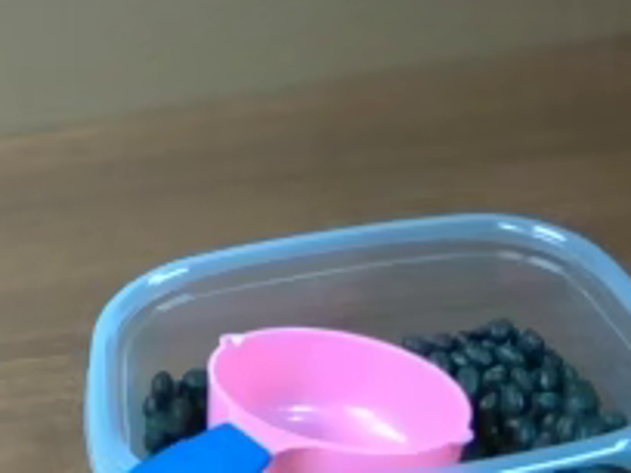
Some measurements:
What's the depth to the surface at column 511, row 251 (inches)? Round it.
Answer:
14 in
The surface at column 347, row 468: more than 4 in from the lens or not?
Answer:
yes
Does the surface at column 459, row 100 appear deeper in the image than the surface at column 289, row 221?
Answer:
yes
